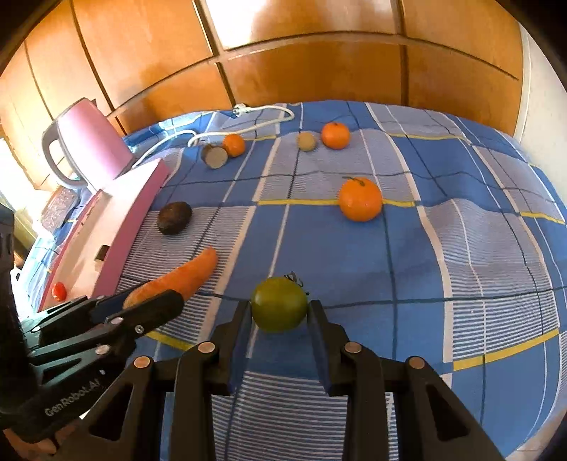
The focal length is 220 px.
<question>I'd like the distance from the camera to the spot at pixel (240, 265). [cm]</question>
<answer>From where the picture was taken, the spot at pixel (240, 265) is about 17.9 centimeters away.</answer>
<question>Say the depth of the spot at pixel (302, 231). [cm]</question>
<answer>Seen from the camera, the spot at pixel (302, 231) lies at a depth of 18.9 centimeters.</answer>
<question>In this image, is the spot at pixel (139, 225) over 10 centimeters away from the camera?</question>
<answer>yes</answer>
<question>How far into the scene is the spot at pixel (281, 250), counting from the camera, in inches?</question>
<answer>The distance between the lens and the spot at pixel (281, 250) is 7.1 inches.</answer>
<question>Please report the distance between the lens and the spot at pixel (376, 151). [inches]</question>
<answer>The spot at pixel (376, 151) appears at a camera distance of 9.4 inches.</answer>
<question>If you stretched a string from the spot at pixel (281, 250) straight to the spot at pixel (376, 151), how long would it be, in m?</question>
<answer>A string stretched from the spot at pixel (281, 250) to the spot at pixel (376, 151) would measure 0.183 meters.</answer>
